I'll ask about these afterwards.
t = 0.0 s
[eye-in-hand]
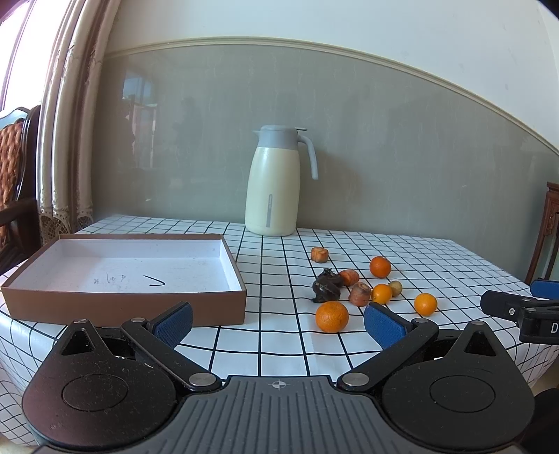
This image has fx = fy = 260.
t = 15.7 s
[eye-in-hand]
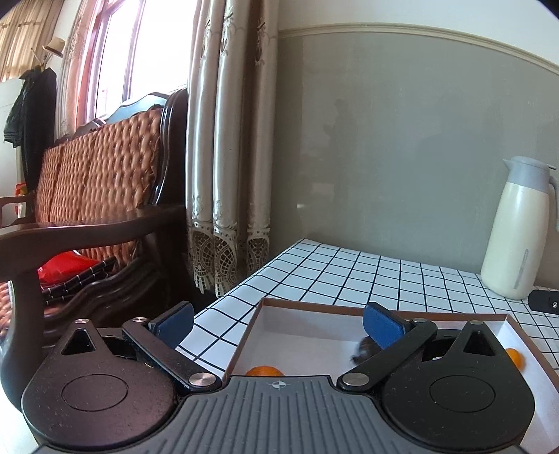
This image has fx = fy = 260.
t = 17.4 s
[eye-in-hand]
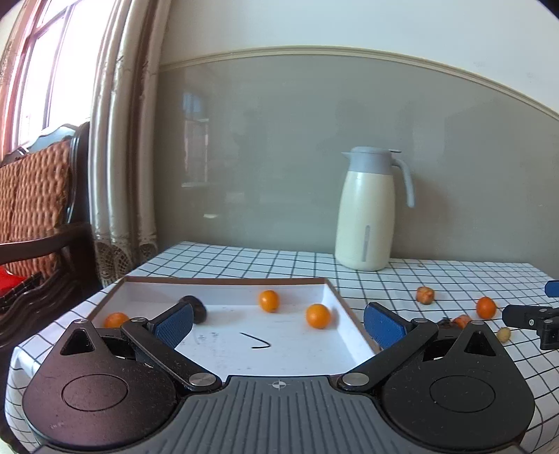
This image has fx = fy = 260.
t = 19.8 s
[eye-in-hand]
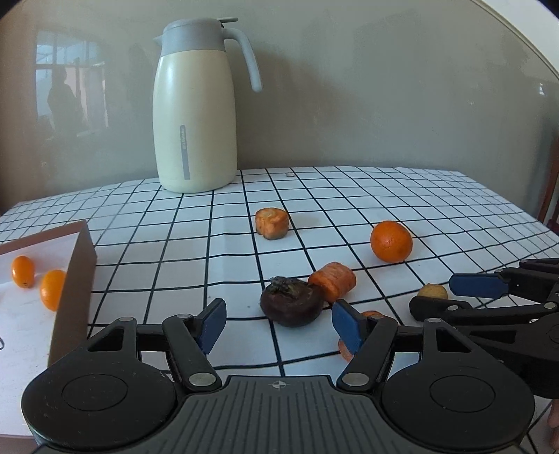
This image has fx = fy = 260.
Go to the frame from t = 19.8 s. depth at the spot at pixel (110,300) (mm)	186
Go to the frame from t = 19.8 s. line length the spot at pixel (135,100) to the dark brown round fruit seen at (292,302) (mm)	473
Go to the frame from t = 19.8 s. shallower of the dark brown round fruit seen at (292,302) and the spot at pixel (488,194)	dark brown round fruit seen at (292,302)
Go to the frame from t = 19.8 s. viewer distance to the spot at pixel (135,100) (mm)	388
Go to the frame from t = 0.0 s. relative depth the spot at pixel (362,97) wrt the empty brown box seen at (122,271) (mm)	302
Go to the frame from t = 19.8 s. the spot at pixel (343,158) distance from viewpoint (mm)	531
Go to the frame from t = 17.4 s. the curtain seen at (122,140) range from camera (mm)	576
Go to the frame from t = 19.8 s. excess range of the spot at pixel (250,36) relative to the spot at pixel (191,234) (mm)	89
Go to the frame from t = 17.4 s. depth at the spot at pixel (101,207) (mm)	601
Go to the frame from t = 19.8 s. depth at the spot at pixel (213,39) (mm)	284
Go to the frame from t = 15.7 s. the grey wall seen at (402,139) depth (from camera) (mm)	504
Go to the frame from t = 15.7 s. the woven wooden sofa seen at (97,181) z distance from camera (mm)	756
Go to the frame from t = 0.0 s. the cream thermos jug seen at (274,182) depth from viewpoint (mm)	611
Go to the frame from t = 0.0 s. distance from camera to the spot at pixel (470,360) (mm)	58
